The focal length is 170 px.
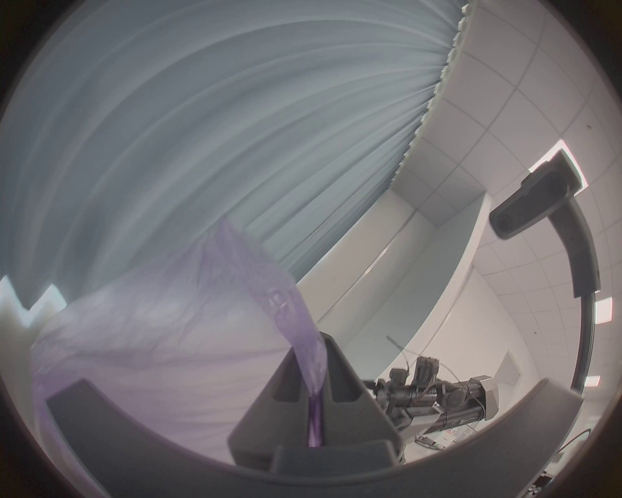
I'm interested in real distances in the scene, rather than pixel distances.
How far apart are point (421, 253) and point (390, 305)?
0.963m

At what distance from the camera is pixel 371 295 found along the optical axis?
6.864ft

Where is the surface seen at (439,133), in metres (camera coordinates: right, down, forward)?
(1.420, -1.280, 1.321)

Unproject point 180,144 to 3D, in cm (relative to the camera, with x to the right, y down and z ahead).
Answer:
(-27.9, -22.5, 26.5)

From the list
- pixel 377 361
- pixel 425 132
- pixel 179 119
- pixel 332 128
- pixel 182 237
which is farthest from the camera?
pixel 425 132

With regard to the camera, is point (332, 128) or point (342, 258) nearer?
point (332, 128)

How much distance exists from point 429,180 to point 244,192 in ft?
7.765

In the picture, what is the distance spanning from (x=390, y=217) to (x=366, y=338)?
1.732 metres

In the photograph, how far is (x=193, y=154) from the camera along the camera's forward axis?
28.6cm

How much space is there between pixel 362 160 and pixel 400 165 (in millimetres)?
1424

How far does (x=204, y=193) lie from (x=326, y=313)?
1.959 m

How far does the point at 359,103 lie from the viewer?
599 millimetres

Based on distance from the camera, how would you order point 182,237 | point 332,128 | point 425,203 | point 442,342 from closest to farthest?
point 182,237 < point 332,128 < point 442,342 < point 425,203

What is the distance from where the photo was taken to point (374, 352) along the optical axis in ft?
4.175

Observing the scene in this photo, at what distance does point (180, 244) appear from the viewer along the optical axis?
0.454 metres

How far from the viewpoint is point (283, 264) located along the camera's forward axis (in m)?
1.312

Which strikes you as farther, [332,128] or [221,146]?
[332,128]

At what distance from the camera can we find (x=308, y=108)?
1.551 feet

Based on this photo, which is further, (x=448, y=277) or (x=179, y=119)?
(x=448, y=277)

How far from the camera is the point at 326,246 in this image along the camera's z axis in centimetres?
198.4

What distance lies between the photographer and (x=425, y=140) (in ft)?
4.931

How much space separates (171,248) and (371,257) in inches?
86.90

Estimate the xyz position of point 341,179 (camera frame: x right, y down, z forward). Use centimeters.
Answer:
(20.1, -45.8, 103.5)
